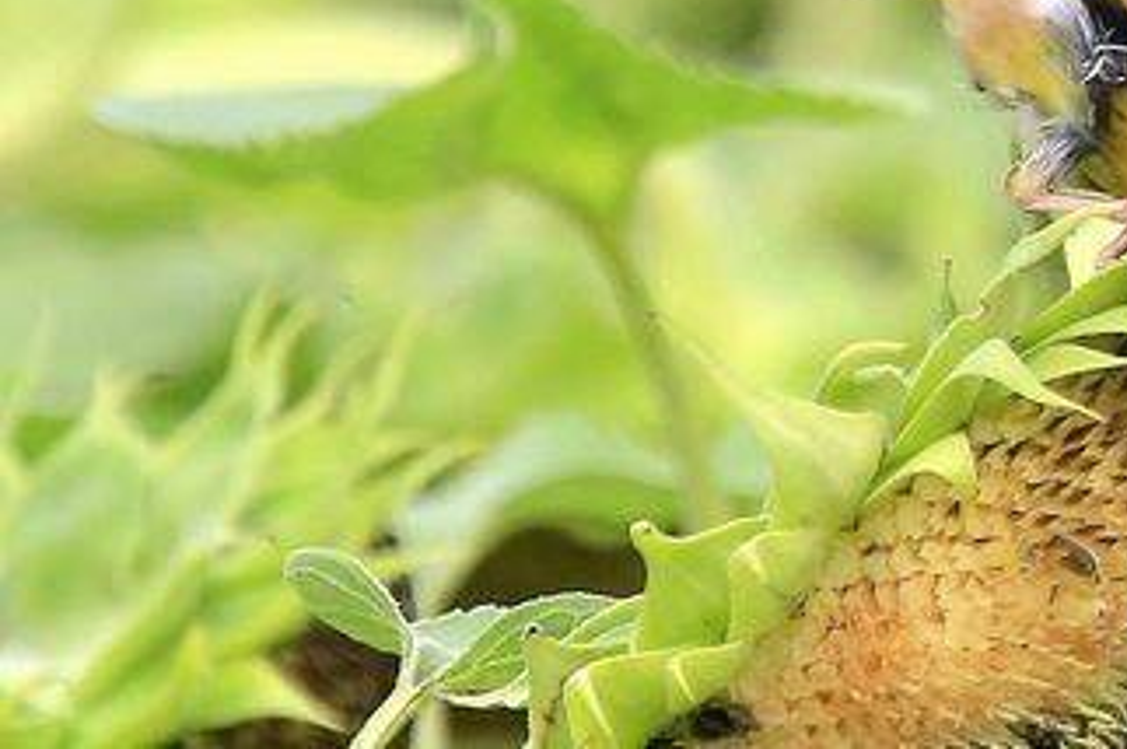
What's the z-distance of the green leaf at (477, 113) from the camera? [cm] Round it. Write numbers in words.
one hundred centimetres

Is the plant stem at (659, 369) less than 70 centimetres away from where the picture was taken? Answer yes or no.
no

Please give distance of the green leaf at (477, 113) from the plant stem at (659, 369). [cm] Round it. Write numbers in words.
five centimetres

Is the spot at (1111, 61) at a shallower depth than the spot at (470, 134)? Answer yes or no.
yes

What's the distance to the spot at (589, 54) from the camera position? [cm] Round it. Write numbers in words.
ninety-eight centimetres

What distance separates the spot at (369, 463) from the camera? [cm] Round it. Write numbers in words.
ninety-five centimetres

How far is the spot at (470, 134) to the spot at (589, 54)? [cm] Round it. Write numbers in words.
three centimetres

